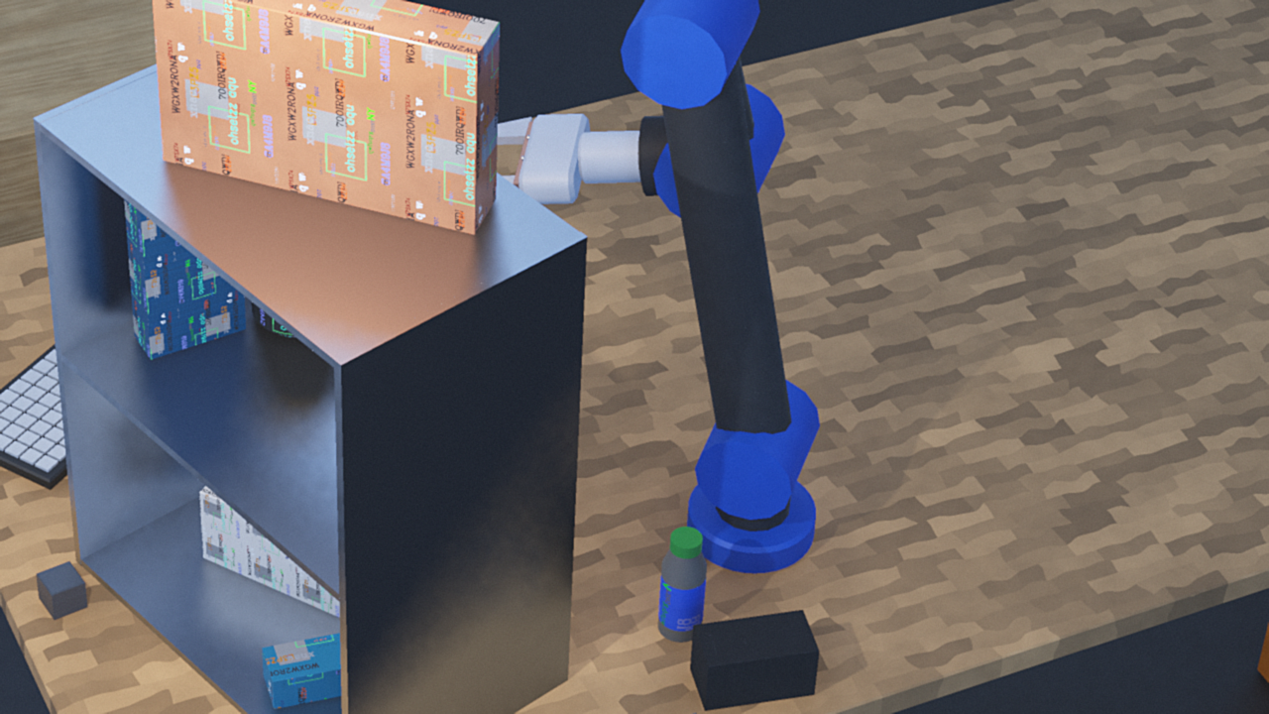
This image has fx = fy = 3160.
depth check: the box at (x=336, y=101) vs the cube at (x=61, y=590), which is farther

cube

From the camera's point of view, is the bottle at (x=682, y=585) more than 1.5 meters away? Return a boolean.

True

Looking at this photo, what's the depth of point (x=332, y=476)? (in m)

2.76

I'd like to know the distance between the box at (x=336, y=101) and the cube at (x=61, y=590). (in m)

0.65

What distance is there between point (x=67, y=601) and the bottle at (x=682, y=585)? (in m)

0.58

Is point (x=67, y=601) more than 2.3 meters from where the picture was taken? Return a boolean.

True

